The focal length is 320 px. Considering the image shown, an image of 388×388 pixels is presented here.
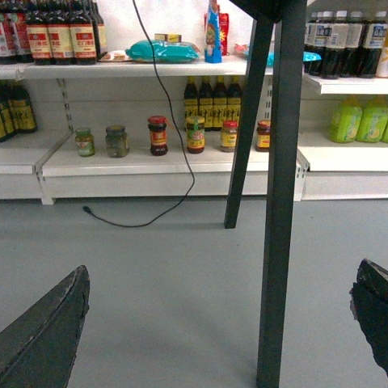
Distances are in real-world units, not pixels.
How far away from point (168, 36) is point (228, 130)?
38.8 cm

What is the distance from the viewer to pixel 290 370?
671 mm

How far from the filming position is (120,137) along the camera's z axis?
1166mm

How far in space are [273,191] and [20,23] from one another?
1.09 metres

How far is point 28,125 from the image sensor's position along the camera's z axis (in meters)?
1.42

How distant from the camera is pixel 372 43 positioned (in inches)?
44.76

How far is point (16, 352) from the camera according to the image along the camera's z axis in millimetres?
66

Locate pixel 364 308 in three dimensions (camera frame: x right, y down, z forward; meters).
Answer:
(0.049, 0.033, 0.093)

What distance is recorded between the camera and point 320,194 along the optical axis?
1278mm

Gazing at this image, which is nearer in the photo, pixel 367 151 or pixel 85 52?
pixel 85 52

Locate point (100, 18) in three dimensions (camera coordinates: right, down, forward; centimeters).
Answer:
(-32.0, -59.6, 111.0)

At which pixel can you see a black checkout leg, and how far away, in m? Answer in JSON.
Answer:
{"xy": [278, 201], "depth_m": 0.538}

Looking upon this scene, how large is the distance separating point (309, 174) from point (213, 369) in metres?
0.80

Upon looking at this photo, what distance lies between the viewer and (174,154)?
4.054 ft

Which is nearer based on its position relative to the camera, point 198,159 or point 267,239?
point 267,239

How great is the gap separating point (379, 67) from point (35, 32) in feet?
3.90

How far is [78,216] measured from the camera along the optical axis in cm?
117.0

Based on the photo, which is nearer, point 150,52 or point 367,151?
point 150,52
